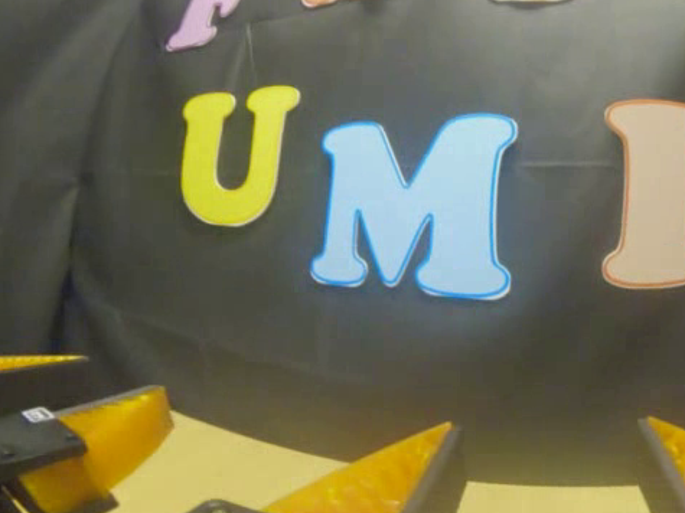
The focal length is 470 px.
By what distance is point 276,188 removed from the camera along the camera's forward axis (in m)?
0.860

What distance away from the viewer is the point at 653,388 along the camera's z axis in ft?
1.740

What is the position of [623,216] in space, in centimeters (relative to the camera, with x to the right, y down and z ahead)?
(38.4, -6.1, 55.3)

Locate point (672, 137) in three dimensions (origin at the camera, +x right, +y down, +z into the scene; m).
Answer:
(0.459, -0.198, 0.519)

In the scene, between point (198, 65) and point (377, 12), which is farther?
point (198, 65)

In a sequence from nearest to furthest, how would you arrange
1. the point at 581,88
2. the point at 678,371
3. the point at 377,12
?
the point at 678,371, the point at 581,88, the point at 377,12

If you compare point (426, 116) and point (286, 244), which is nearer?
point (426, 116)

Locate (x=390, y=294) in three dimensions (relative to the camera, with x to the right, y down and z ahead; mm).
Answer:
(73, 67, 728)

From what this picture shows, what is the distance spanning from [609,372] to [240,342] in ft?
2.124

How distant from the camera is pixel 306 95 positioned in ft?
2.837

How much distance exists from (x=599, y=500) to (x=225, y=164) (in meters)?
0.949

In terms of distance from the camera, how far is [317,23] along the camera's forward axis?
89.7cm

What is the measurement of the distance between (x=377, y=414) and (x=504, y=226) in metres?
0.402

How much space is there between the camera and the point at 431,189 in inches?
27.65

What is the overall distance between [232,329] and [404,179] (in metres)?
0.458

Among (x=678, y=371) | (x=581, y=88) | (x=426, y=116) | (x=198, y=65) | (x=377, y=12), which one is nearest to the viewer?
(x=678, y=371)

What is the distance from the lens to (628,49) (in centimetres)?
57.1

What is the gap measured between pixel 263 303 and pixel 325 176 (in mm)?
278

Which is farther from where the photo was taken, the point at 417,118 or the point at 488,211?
the point at 417,118

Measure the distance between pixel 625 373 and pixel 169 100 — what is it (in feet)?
3.865

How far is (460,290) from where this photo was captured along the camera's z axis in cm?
66.7

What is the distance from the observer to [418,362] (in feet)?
2.295

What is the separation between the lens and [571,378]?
0.588 m
